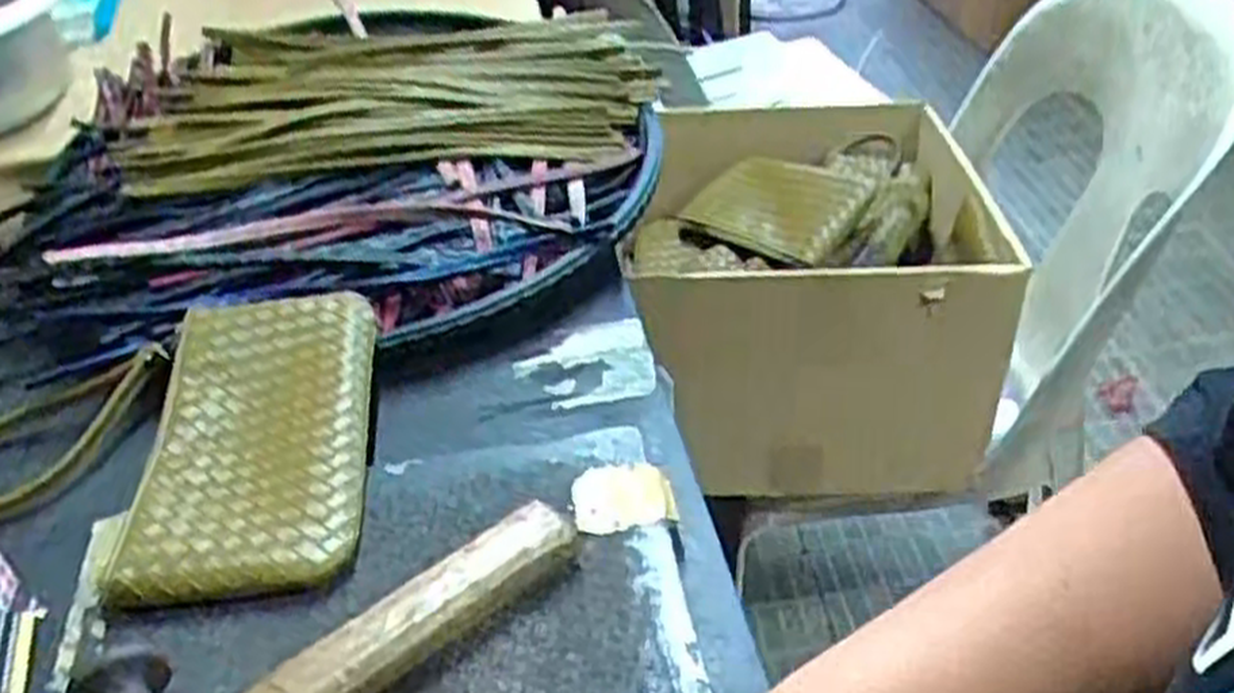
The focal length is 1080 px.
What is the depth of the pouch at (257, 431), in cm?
55.3
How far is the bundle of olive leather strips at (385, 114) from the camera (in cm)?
82.8
